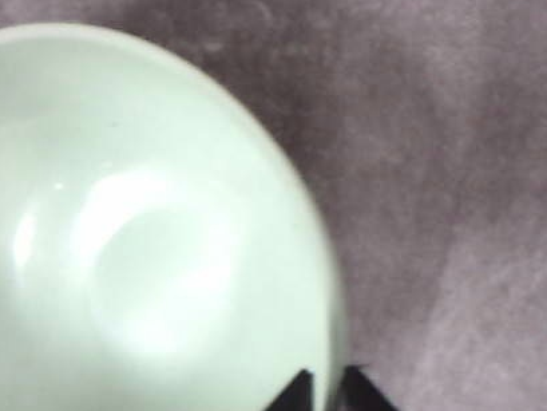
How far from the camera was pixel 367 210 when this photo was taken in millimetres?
170

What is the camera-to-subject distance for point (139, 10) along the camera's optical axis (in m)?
0.190

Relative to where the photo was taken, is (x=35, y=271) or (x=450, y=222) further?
(x=35, y=271)

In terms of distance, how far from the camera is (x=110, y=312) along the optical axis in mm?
186

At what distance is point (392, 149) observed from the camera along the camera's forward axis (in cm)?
16.7

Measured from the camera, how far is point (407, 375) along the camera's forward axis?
0.550 ft

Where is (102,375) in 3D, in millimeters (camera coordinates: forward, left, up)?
(183, 51, -51)

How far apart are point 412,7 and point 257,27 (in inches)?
1.74

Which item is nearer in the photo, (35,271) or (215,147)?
(215,147)

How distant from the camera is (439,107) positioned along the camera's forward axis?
0.535 feet

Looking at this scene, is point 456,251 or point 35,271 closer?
point 456,251

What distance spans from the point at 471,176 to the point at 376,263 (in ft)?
0.117

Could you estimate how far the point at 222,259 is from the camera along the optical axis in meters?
0.175

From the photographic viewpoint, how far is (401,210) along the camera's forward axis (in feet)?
0.548

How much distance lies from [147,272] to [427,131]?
0.091 meters

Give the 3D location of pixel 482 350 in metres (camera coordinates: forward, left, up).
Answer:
(0.161, -0.057, -0.040)

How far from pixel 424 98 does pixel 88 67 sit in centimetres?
8.5

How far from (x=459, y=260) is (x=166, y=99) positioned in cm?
8.8

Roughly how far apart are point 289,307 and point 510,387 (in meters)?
0.065

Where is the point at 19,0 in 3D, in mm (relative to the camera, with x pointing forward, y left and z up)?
(203, 79, 64)

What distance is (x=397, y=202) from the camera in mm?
167
